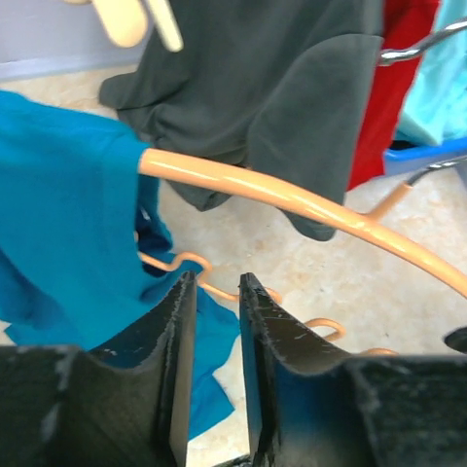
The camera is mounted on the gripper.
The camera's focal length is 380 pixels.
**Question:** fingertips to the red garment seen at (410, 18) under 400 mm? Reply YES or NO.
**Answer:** YES.

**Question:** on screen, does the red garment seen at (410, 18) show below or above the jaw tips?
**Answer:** Above.

